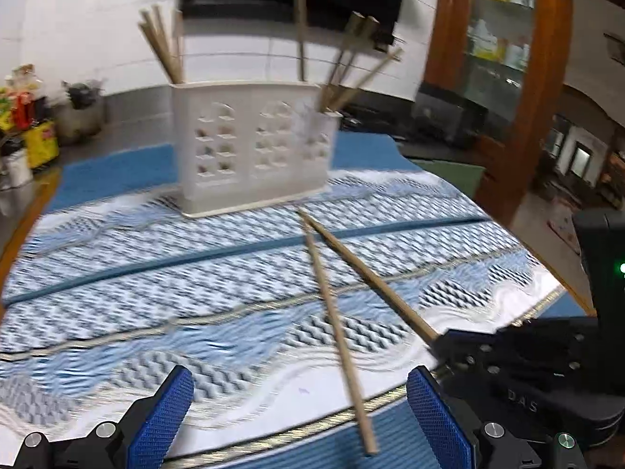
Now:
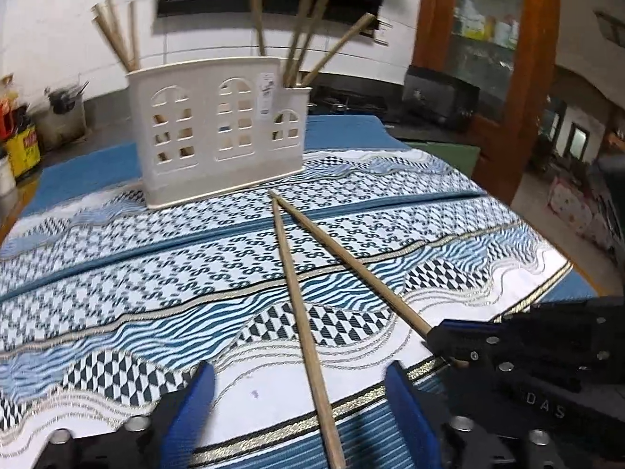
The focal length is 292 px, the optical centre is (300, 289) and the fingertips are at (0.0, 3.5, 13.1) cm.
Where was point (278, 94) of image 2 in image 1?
[313, 119]
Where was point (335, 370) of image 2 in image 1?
[366, 372]
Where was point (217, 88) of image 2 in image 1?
[260, 110]
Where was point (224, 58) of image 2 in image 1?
[269, 82]
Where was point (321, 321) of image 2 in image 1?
[352, 331]
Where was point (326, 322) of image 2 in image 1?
[357, 332]
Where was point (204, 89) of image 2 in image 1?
[248, 109]
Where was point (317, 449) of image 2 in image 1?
[354, 436]
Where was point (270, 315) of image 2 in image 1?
[309, 324]
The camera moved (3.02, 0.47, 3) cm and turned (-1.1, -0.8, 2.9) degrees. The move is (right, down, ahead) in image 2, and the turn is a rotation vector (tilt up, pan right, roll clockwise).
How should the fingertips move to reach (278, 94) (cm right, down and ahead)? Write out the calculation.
Match in image 1: (313, 119)
Lens distortion: too large to triangulate
Depth by eye ≈ 24.9 cm
Right of the camera ≈ -2.2 cm
Down from the camera ≈ -19.9 cm
From the fingertips = (right, down, depth) − fingertips = (-2.2, -19.9, 24.9) − (0.0, 3.5, 13.1) = (-2.2, -23.4, 11.8) cm
Between the fingers? no
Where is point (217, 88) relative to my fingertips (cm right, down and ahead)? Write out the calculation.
Match in image 1: (260, 110)
Lens distortion: too large to triangulate
Depth by eye ≈ 21.0 cm
Right of the camera ≈ -7.5 cm
Down from the camera ≈ -18.2 cm
From the fingertips = (right, down, depth) − fingertips = (-7.5, -18.2, 21.0) − (0.0, 3.5, 13.1) = (-7.5, -21.7, 7.9) cm
Between the fingers? no
